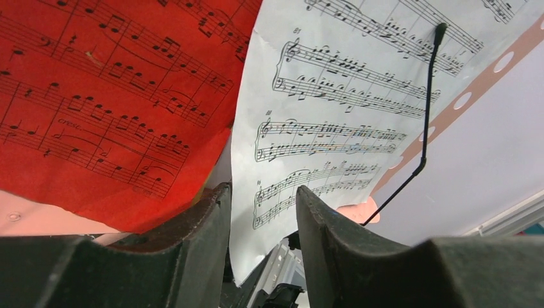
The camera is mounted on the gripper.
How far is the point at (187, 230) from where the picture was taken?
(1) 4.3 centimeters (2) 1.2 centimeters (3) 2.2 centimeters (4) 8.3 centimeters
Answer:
(4)
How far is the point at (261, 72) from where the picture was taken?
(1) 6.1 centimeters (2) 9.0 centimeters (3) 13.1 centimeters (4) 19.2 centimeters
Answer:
(3)
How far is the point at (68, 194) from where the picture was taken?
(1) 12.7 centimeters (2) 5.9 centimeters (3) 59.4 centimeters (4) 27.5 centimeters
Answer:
(1)
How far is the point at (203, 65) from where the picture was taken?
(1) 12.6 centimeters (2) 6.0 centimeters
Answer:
(1)
